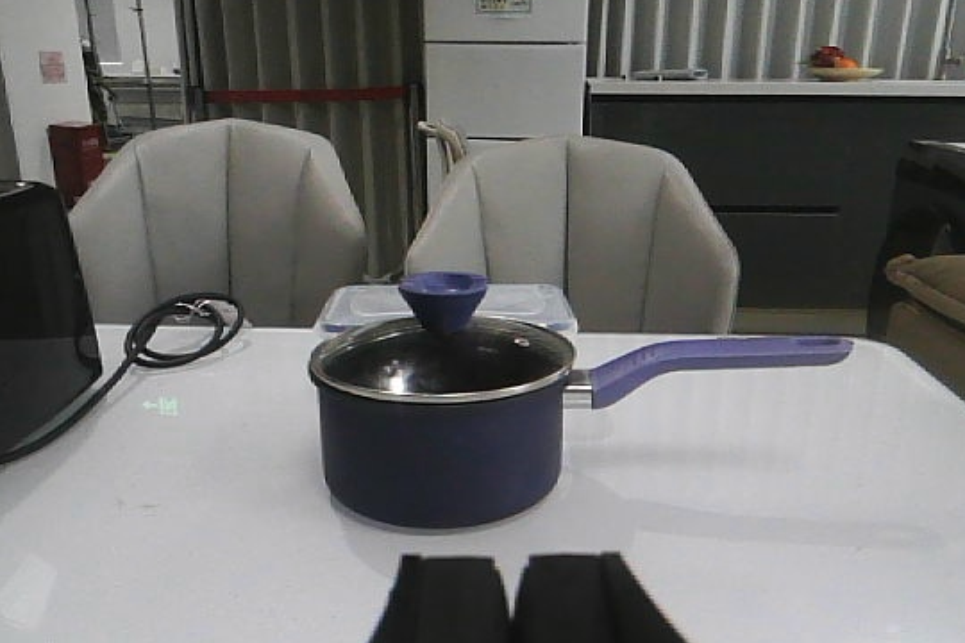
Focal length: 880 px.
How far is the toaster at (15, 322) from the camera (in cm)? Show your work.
Actual size ≈ 19.9 cm
Edges: (15, 181), (15, 445)
Apparent size = 445 - 181 = 264 px
Distance from the camera = focal length · actual size / apparent size = 880 · 19.9 / 264 = 66.3 cm
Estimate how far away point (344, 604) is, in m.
0.467
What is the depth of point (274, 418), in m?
0.710
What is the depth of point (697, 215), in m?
1.325
